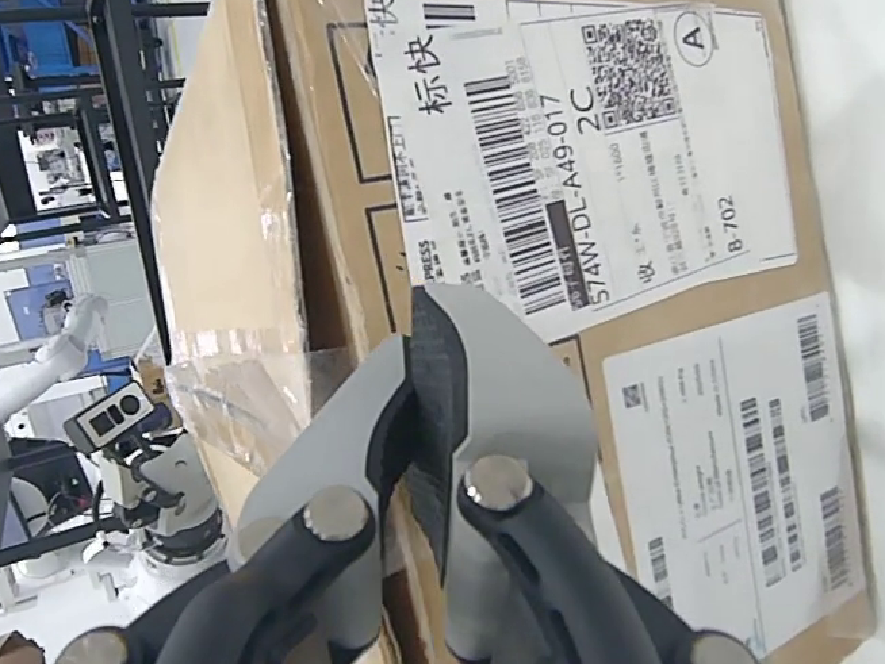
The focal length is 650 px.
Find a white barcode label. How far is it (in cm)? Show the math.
Location: (494, 110)
Edges: (487, 79), (544, 307)
Size in pixels = sqrt((544 - 487)**2 + (307 - 79)**2) = 235 px
True size ~ 5.3 cm
Depth = focal length * true size / size in pixels = 650 * 5.3 / 235 = 14.7 cm
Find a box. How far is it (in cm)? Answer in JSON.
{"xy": [417, 91], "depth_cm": 13.6}
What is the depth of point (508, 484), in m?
0.083
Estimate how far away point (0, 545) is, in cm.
91.8
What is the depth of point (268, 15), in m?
0.127
